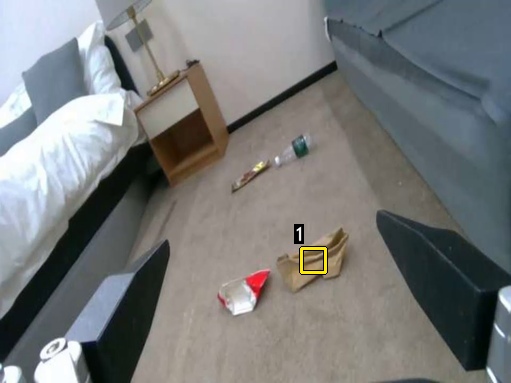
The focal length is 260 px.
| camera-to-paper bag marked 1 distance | 66 cm |
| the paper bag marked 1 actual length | 17 cm |
